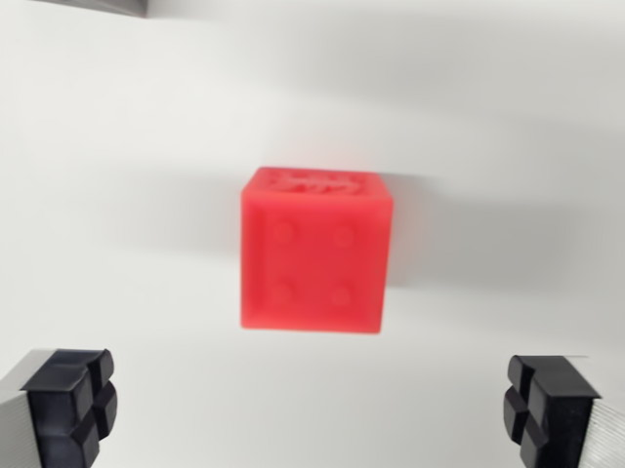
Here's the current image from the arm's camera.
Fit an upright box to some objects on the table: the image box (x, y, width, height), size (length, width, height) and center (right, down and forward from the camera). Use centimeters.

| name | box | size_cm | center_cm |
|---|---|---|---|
| red cube block | [241, 168, 152, 164] | [5.4, 5.3, 5.1] | [0.1, 0.3, 20.3] |

